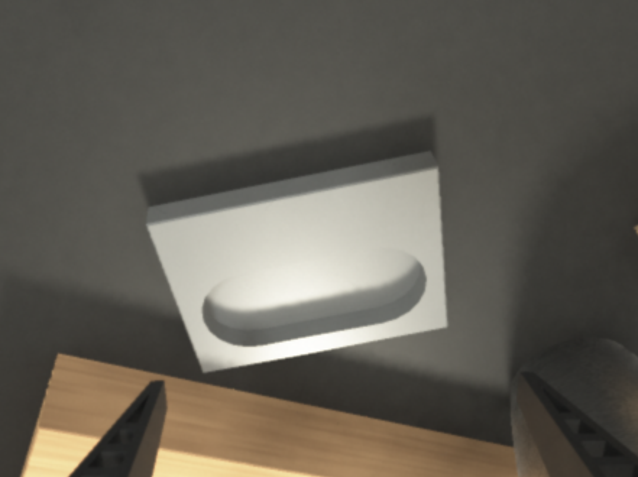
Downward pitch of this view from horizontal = 52 deg
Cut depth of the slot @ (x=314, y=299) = 0.8 cm
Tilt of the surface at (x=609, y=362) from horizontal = 75 deg
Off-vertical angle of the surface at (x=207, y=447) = 0 deg
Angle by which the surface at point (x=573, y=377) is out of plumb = 14 deg
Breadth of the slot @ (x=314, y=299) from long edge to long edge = 3.1 cm
